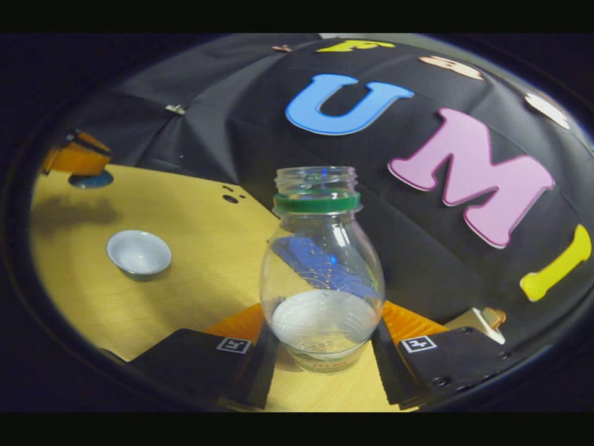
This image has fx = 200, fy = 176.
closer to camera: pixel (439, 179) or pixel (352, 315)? Pixel (352, 315)
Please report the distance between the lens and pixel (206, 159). 78.2 centimetres
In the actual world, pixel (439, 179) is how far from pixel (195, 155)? 91.0 centimetres
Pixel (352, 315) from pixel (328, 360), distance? 4.1 centimetres
